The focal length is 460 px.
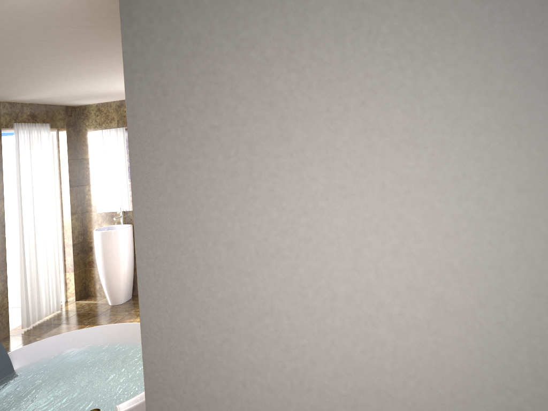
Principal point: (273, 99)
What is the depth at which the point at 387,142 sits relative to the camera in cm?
138

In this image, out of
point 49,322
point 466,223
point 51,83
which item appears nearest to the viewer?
point 466,223

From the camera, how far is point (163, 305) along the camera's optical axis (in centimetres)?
155

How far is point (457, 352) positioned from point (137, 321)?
4.46 m

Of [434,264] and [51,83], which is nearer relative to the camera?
[434,264]

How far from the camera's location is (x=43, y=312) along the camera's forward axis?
528 centimetres

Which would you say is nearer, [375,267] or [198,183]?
[375,267]

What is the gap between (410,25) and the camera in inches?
54.4

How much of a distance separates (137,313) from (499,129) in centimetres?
502

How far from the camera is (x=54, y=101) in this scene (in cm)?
561

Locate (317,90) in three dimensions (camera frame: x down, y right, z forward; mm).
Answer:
(-26, 137, 1448)

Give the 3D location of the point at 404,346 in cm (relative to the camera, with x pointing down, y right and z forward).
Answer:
(71, 38, 133)

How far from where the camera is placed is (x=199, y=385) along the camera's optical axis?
59.0 inches

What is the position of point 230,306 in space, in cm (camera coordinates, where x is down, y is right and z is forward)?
(67, -14, 149)

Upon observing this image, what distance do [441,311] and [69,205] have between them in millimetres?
5639

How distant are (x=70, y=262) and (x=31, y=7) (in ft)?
15.5

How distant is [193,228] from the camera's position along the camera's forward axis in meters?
1.54

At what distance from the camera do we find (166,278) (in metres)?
1.56

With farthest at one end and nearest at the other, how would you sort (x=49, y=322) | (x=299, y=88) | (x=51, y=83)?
(x=49, y=322)
(x=51, y=83)
(x=299, y=88)

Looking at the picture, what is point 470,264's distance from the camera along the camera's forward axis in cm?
129

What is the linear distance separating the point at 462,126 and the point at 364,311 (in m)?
0.62

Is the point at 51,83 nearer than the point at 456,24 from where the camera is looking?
No

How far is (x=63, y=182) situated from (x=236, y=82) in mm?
5309
